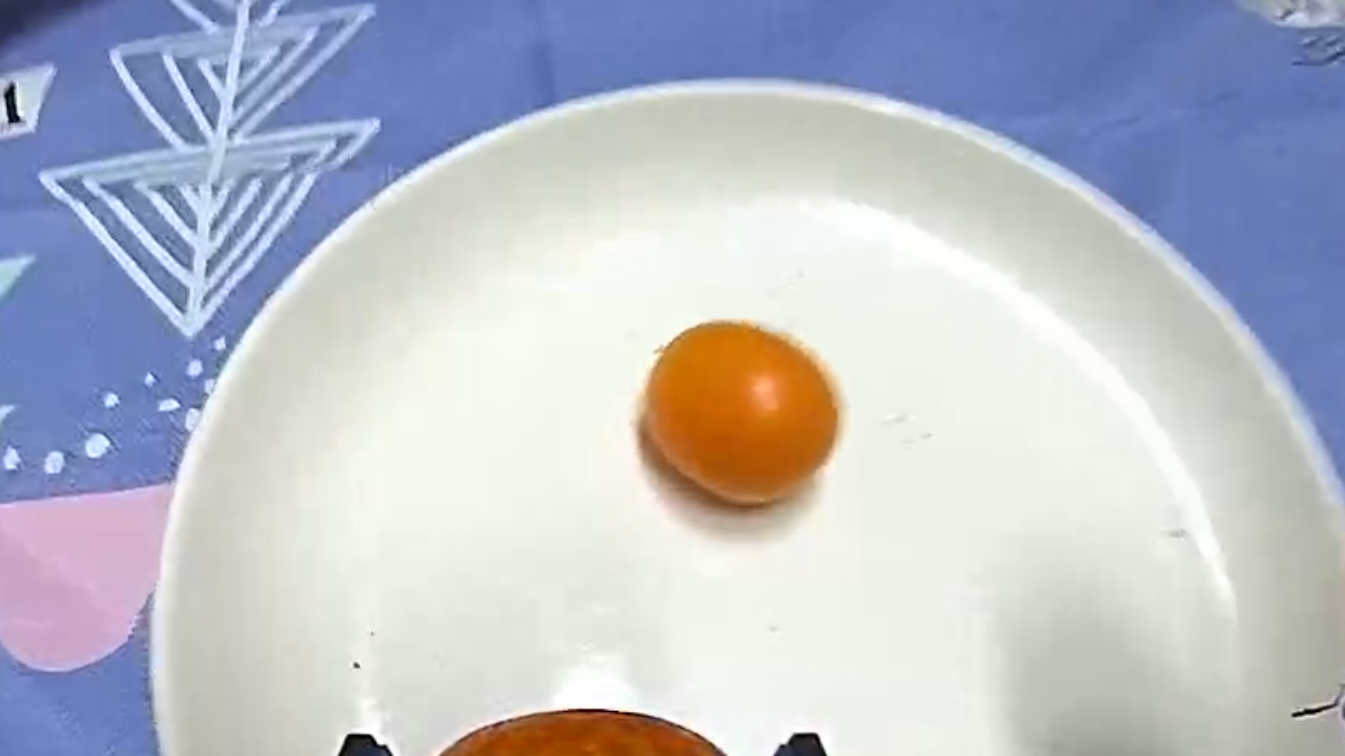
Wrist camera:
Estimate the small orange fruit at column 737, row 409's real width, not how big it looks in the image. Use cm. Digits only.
4.0
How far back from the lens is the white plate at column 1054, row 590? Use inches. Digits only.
8.4
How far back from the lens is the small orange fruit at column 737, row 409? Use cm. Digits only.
20.0
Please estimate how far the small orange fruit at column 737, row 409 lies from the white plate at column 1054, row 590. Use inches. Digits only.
3.3
